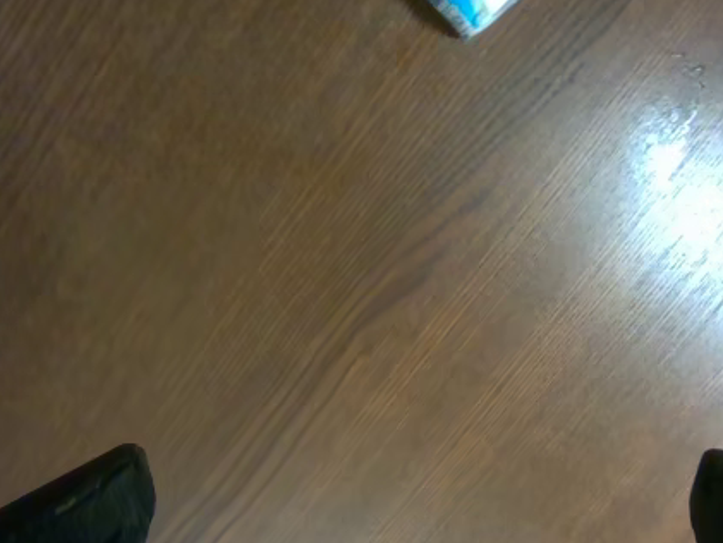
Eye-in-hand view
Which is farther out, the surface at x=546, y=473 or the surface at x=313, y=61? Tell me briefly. The surface at x=546, y=473 is further away.
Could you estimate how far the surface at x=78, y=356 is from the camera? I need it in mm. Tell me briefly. Approximately 284 mm.
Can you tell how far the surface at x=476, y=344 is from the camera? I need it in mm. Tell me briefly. Around 294 mm.
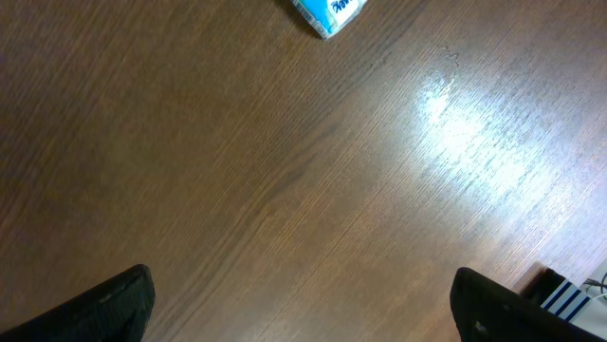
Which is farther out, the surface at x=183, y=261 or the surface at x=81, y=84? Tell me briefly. The surface at x=183, y=261 is further away.
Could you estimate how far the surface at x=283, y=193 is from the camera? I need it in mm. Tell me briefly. Approximately 287 mm.
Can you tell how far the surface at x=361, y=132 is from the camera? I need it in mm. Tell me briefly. Around 284 mm.
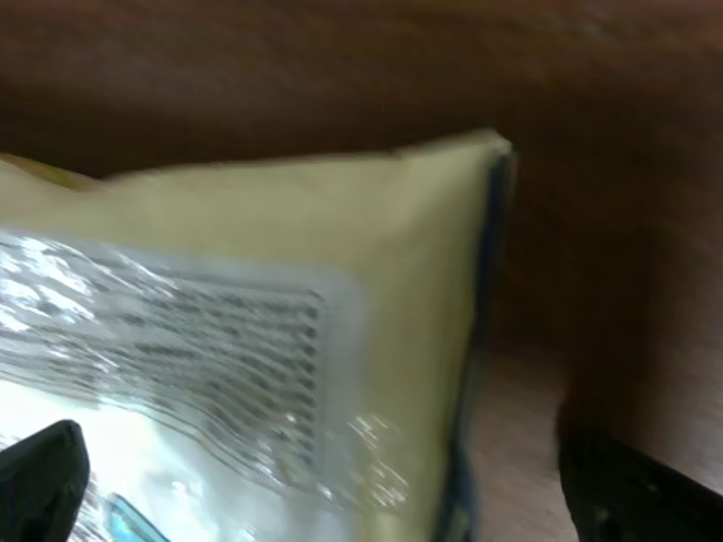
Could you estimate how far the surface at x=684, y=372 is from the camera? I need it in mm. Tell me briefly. Approximately 94 mm.
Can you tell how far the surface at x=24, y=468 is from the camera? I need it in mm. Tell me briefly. Around 72 mm.
